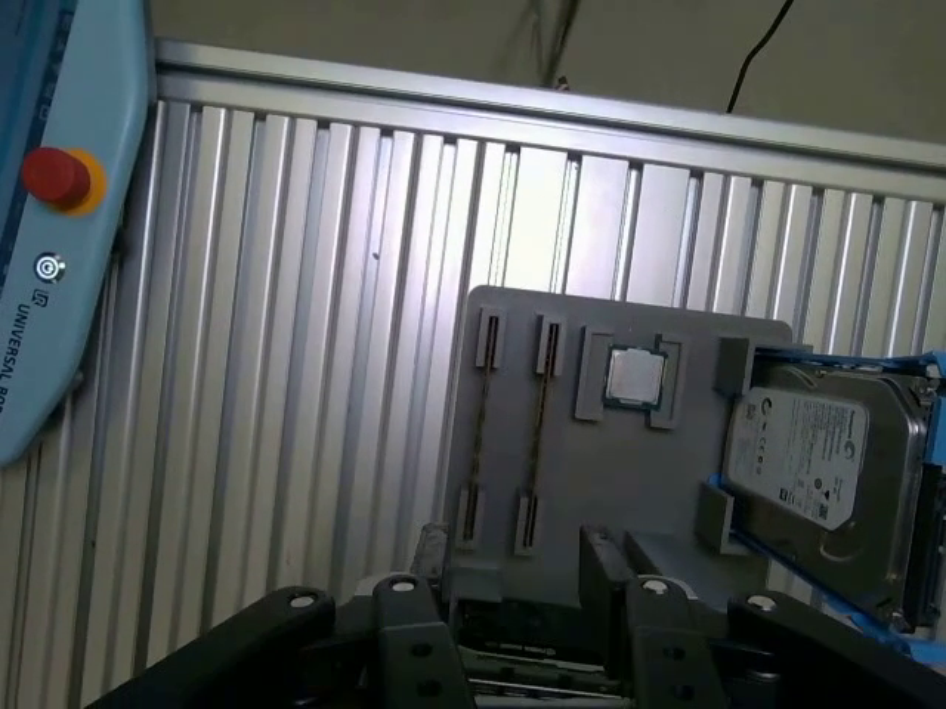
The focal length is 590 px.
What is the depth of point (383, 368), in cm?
36.9
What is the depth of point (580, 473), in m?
0.37
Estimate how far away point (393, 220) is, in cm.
36.6
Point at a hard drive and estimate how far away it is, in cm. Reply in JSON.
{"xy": [827, 457], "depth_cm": 27.0}
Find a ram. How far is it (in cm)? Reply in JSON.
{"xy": [537, 436], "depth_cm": 36.3}
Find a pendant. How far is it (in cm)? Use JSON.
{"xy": [59, 223], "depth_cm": 32.3}
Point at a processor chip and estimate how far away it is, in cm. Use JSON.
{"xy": [636, 377], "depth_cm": 35.4}
